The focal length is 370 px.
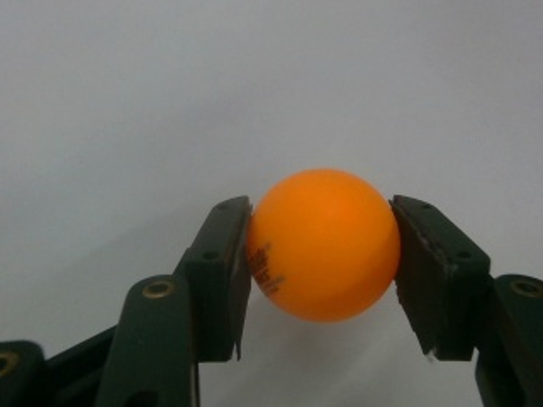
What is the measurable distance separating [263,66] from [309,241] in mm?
162

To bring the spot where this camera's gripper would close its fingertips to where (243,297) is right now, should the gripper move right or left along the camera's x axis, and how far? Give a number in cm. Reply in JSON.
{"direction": "left", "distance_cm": 2.0}

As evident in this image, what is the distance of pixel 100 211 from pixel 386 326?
0.408 ft

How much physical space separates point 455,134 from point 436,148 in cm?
1.7

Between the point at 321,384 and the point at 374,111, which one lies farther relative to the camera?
the point at 374,111

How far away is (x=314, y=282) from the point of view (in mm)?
71

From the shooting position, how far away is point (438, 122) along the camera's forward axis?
8.00 inches

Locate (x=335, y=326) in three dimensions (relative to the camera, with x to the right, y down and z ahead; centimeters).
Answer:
(2.5, 4.8, 14.1)

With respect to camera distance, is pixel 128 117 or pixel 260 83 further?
pixel 260 83

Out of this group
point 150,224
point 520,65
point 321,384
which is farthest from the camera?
point 520,65

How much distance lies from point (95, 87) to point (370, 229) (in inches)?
6.60

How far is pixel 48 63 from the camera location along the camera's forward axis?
19.0 centimetres

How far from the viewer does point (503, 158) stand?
0.196m

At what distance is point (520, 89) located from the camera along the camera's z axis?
0.228 metres

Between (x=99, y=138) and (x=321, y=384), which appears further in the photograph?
(x=99, y=138)

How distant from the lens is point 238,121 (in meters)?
0.186

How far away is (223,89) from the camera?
19.6 cm

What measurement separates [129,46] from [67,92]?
0.044 metres

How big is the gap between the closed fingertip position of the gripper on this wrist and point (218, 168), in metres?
0.073

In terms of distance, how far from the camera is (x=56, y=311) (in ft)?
0.436

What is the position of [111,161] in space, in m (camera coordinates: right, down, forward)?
(-0.071, -0.018, 0.166)

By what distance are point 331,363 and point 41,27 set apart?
0.222 metres

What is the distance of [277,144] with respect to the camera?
7.15 inches

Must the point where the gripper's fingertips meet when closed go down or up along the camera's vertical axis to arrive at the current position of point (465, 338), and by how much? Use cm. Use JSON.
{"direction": "down", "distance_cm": 1.8}

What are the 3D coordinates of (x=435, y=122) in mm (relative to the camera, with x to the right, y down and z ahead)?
(92, -45, 203)

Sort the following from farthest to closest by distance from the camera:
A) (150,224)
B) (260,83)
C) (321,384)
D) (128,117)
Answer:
(260,83)
(128,117)
(150,224)
(321,384)

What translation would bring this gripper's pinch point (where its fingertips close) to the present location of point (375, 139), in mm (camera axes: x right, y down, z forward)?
(41, -41, 78)
